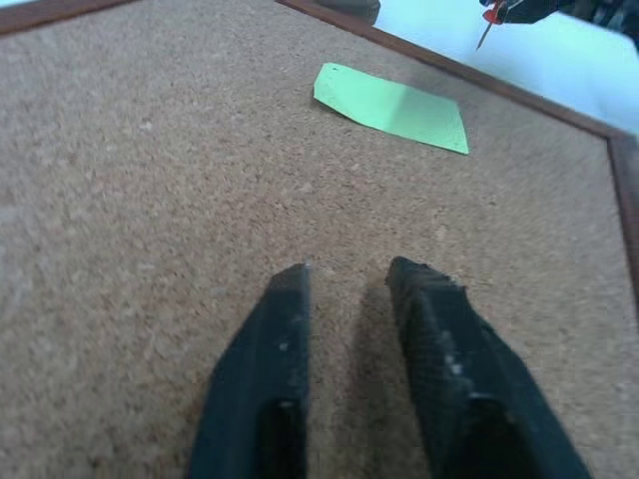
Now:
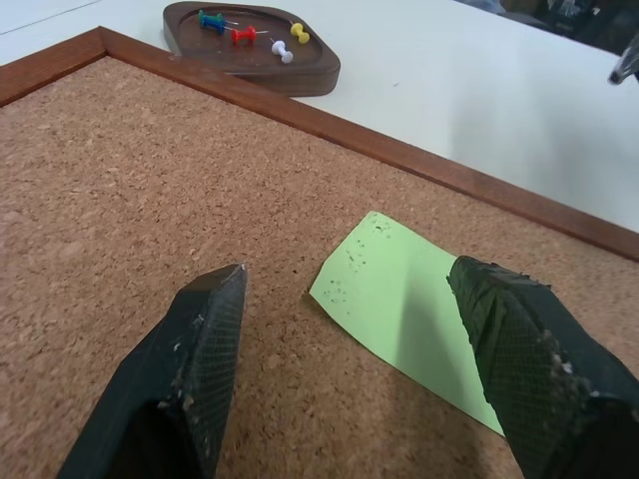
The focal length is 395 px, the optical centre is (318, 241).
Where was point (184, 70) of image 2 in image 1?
out of view
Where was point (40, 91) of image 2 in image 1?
out of view
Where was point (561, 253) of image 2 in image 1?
[526, 116]
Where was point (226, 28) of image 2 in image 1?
out of view
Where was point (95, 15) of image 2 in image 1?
out of view
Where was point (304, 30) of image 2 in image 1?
out of view
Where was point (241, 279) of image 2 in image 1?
on the gripper
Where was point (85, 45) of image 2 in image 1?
out of view
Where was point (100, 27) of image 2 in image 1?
out of view
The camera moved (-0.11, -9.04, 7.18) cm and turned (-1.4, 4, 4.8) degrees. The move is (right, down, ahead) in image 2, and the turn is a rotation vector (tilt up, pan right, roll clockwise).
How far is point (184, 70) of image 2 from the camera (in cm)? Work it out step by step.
Match in image 1: out of view, so can't triangulate
Depth by eye ≈ 18.0 cm
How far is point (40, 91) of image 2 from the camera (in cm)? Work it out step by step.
Match in image 1: out of view, so can't triangulate
Depth by eye ≈ 15.0 cm
